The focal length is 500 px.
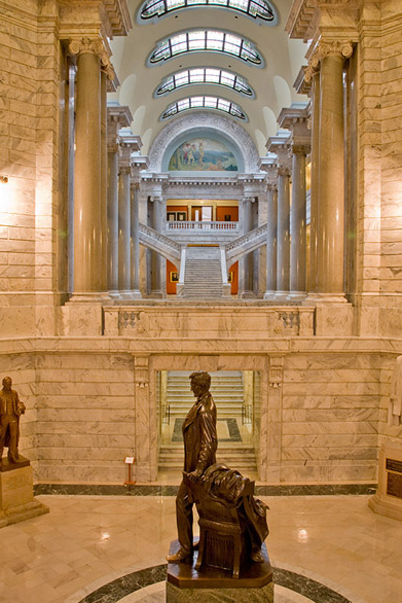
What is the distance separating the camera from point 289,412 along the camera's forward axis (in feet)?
36.7

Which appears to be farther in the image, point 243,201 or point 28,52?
point 243,201

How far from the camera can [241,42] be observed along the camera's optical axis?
2531 cm

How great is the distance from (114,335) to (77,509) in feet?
12.2

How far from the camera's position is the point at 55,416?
11232 millimetres

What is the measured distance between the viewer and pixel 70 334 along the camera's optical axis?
11487 mm

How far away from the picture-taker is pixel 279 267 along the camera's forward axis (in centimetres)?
2307

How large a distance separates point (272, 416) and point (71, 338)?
4.85 m

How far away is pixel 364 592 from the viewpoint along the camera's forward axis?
6.76 meters

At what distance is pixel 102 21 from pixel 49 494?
11.1 metres

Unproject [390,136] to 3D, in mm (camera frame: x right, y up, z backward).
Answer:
(4291, 3738, -11293)

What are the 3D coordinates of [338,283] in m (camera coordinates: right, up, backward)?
(3.31, 0.43, -11.89)

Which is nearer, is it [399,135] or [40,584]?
[40,584]

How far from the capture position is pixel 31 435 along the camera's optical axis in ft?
36.7

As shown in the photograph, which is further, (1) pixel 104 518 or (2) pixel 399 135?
(2) pixel 399 135

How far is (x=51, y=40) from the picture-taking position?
1158 centimetres

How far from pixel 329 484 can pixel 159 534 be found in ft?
14.3

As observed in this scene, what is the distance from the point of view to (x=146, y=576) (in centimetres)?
713

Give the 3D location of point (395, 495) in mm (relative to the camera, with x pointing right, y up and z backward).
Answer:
(3657, -3648, -9189)

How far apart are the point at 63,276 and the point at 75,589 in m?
7.17

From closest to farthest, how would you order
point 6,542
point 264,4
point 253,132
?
point 6,542
point 264,4
point 253,132

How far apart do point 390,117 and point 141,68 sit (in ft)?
52.1

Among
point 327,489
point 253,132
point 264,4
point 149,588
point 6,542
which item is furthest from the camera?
point 253,132
